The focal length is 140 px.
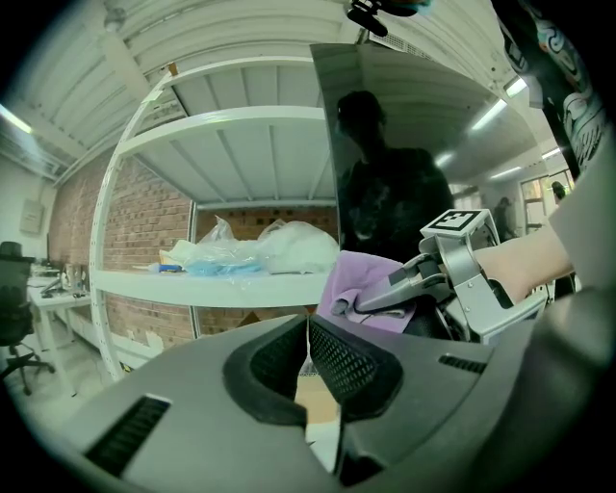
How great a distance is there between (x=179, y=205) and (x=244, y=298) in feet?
3.797

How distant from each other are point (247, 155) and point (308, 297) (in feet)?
1.755

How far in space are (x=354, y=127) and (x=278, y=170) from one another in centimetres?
44.9

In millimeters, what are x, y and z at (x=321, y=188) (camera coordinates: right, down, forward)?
(82, -314, 783)

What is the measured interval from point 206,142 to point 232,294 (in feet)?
1.587

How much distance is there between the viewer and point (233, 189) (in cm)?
71.8

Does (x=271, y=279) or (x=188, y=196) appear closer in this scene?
(x=271, y=279)

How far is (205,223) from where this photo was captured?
2.851 feet

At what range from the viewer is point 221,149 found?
41.2 cm

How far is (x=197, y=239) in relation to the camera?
84.8 centimetres

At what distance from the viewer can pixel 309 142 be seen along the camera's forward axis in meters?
0.431

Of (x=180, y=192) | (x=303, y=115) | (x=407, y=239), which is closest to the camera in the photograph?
(x=407, y=239)

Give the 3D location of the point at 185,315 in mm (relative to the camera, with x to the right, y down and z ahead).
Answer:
(-865, 506, 786)

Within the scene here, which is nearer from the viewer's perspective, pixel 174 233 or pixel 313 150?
pixel 313 150

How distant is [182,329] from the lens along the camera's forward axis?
76.5cm

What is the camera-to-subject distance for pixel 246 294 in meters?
0.224

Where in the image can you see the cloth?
(364,284)

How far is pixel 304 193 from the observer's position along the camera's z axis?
0.843 metres
